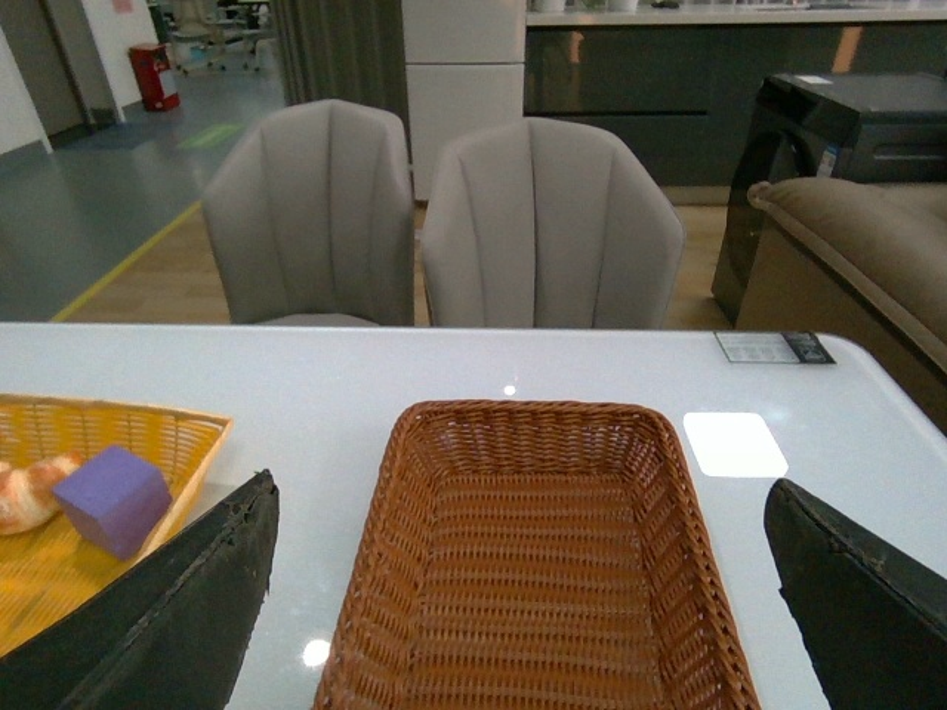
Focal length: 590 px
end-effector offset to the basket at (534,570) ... Right by 1.6 inches; down by 12.3 inches; forward by 9.9 inches.
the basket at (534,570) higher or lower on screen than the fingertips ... Lower.
